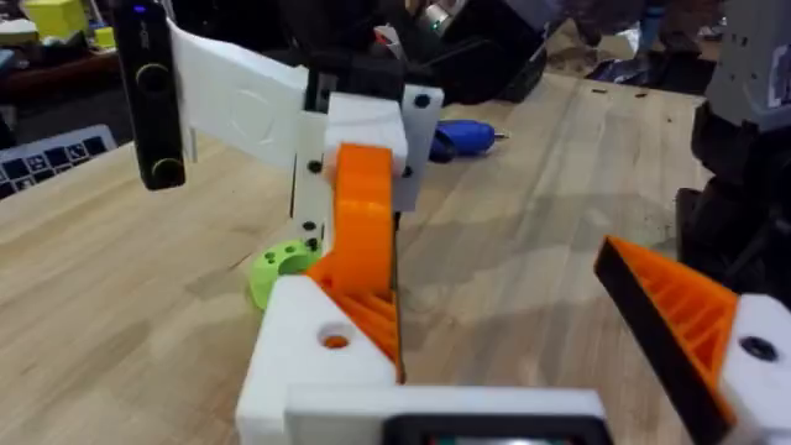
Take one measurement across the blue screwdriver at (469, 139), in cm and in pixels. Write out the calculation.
Physical span: about 4.7 cm
Opposite edges: (469, 120), (469, 156)
Span in the image = 156 - 120 = 36 px
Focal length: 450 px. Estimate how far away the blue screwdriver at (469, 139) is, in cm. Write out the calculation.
Distance from the camera = focal length * physical span / span in the image = 450 * 4.7 / 36 = 58.8 cm
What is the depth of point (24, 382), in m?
0.327
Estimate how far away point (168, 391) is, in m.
0.324
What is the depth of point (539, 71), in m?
0.835
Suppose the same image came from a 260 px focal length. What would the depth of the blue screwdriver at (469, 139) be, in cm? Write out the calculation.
Distance from the camera = focal length * physical span / span in the image = 260 * 4.7 / 36 = 33.9 cm
